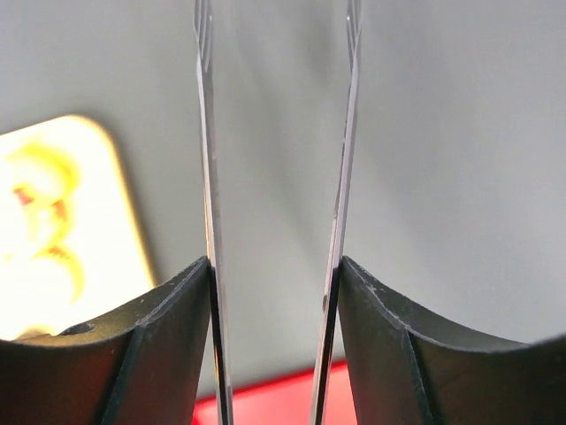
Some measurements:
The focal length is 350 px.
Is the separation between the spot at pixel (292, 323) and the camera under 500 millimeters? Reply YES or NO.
YES.
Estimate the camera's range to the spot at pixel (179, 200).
26.0 centimeters.
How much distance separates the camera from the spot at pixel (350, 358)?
11.8 centimeters.
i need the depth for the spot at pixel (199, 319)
11.8 centimeters.
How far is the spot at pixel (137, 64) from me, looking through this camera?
25.0 centimeters.
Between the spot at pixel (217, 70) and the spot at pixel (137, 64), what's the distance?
6.2 centimeters.
